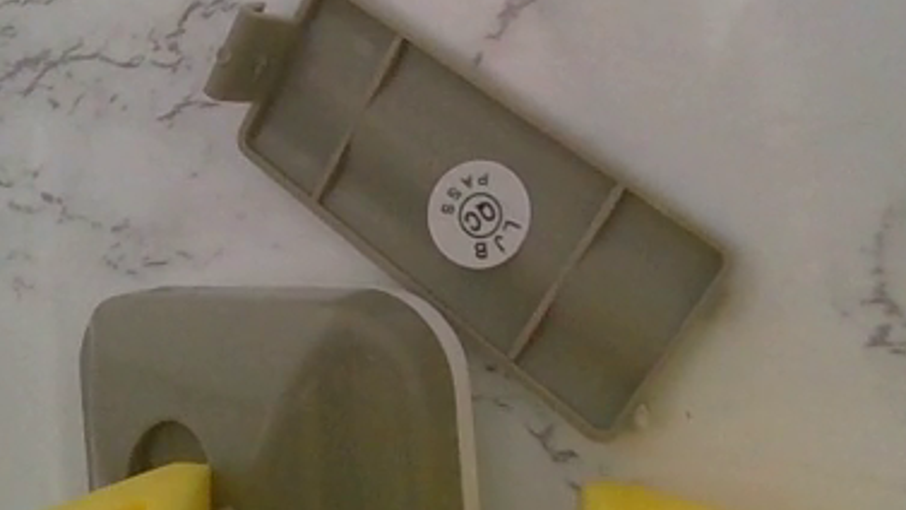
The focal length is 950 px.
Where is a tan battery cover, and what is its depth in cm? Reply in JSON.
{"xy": [472, 208], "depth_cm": 10.0}
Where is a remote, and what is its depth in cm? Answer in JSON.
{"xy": [330, 465], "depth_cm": 8.8}
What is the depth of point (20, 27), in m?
0.138
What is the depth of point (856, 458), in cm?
8.4
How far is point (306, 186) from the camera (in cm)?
11.2
